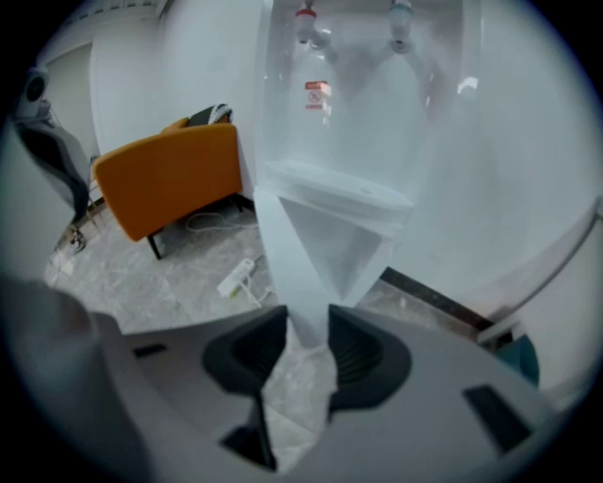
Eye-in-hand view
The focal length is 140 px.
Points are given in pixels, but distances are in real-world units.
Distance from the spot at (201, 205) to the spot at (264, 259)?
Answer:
Roughly 46.3cm.
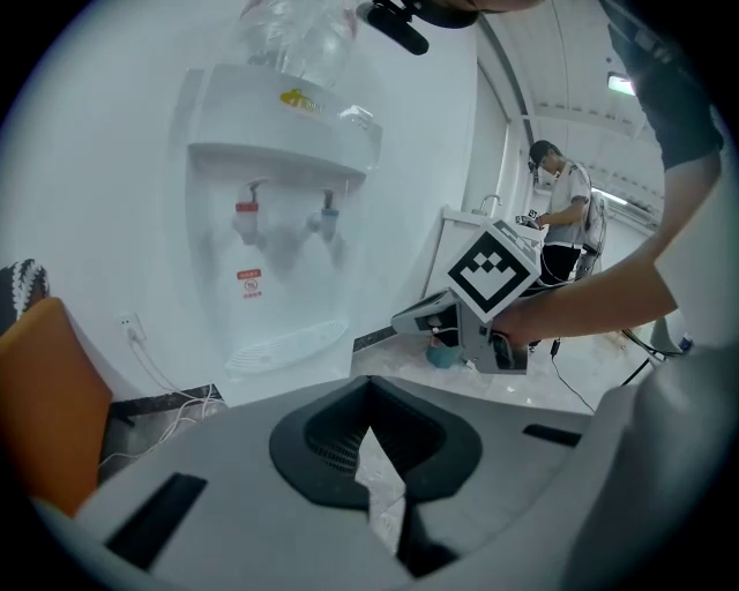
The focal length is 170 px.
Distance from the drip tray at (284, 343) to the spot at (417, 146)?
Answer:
Roughly 86.0cm.
